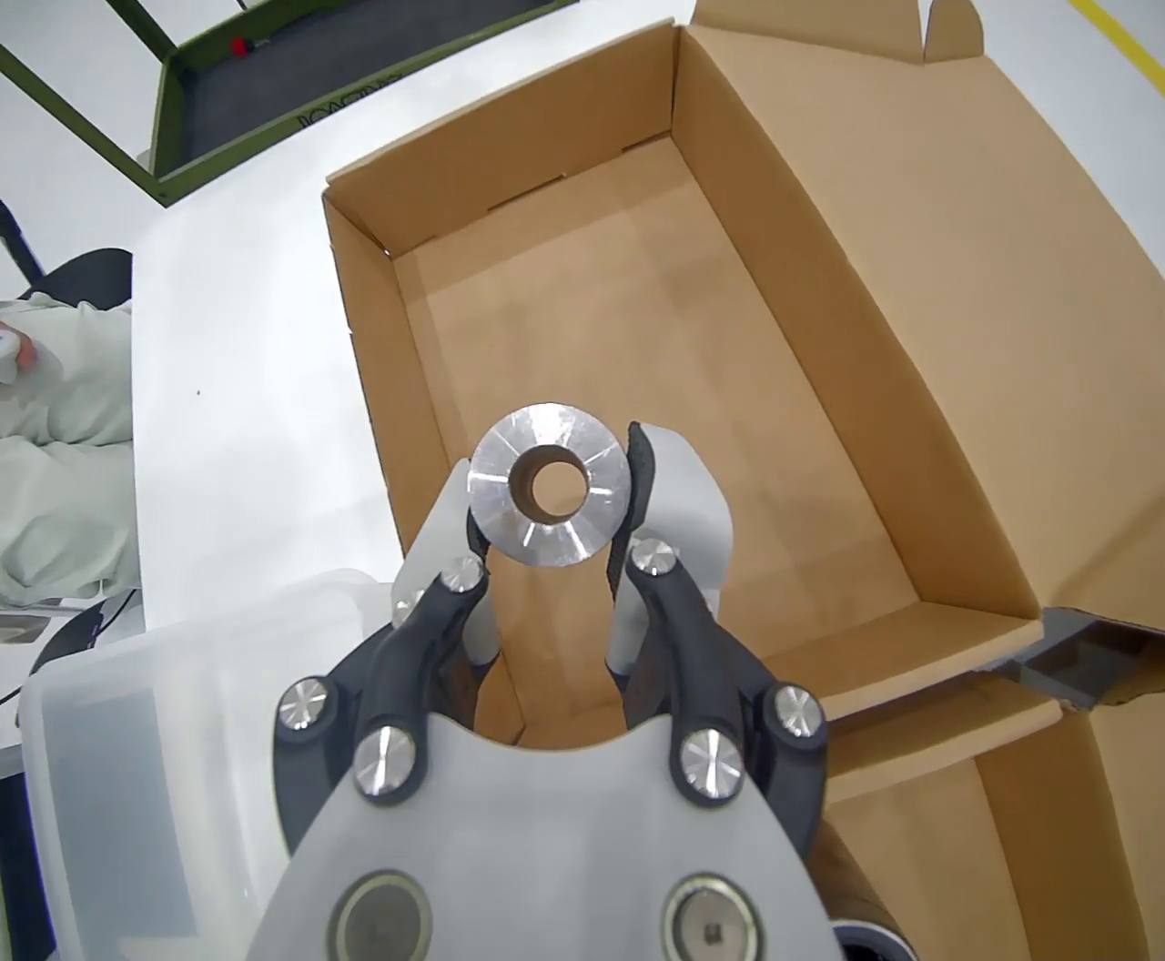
The real-world width of the silver disc at pixel (540, 435) is close to 1.5 in.
